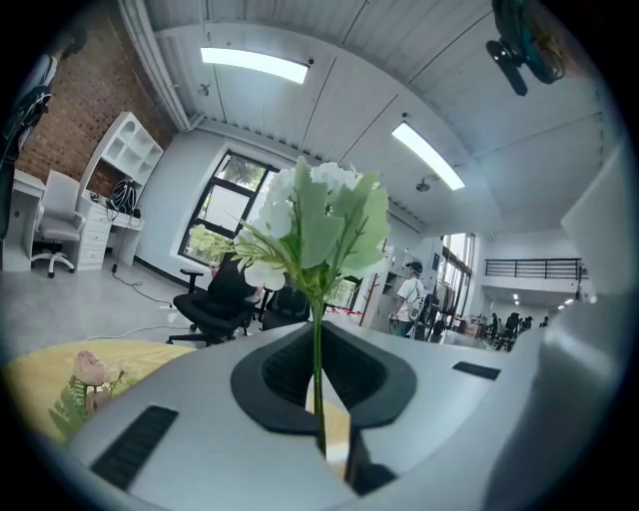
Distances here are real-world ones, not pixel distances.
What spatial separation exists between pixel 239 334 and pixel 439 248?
513.0 centimetres

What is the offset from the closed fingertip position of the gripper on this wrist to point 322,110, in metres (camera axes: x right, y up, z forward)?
(0.061, 1.879, 1.422)

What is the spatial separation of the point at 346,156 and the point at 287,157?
3.486 ft

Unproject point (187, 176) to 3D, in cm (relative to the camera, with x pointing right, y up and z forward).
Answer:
(-225.4, 128.9, 195.6)

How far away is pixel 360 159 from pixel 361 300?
2617mm

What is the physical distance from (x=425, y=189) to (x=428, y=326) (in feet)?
11.918

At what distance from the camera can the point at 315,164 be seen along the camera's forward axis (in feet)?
8.329

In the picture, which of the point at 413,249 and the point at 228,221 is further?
the point at 413,249

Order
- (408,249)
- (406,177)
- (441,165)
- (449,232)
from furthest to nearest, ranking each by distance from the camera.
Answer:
1. (408,249)
2. (449,232)
3. (406,177)
4. (441,165)

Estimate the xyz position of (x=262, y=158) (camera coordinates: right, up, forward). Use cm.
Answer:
(-105.6, 176.1, 250.9)

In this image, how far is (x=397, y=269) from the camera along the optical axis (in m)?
2.629

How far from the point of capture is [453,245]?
4.283 meters

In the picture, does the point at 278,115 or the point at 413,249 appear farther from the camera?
the point at 413,249

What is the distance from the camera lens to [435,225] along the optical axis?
3065 millimetres

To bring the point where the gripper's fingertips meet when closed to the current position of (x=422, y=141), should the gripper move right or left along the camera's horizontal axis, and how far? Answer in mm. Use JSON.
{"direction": "right", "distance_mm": 1067}

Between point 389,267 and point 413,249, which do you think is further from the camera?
point 413,249

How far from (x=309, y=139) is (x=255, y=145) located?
1010 mm

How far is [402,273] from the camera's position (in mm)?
2673

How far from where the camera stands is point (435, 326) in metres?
3.279

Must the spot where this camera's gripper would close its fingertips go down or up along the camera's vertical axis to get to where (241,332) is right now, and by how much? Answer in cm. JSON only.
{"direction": "down", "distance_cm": 90.0}

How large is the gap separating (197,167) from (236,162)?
0.767 m

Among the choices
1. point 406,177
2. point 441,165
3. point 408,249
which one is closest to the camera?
point 441,165

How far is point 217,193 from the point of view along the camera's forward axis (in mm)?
2422

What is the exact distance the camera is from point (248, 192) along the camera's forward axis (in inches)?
101.17

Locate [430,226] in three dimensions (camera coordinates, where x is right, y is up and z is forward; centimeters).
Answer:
(281.0, 60.9, 320.5)

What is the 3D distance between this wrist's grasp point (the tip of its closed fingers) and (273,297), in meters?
1.571

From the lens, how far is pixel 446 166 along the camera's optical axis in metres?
1.277
